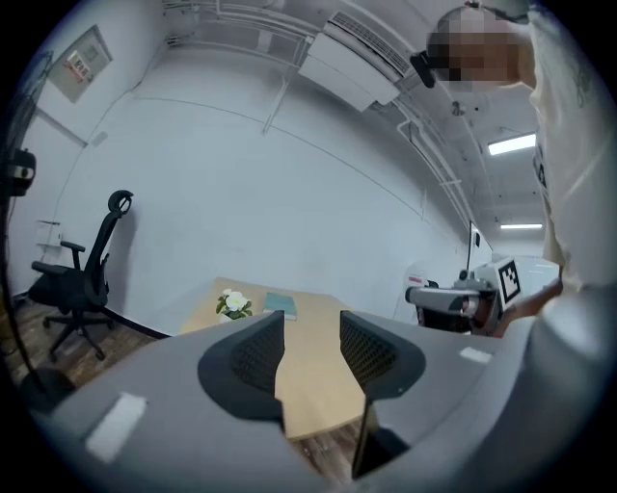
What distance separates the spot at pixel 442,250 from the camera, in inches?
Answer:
Its depth is about 99.8 inches.
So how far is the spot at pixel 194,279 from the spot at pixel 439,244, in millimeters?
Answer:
3862 millimeters
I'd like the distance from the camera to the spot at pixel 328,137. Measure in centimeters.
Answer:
Roughly 132.2 centimeters.
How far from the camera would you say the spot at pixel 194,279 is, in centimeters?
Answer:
It's about 90.6 centimeters away.
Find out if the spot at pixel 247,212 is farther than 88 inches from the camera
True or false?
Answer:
False
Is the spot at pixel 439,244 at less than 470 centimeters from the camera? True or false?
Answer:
True
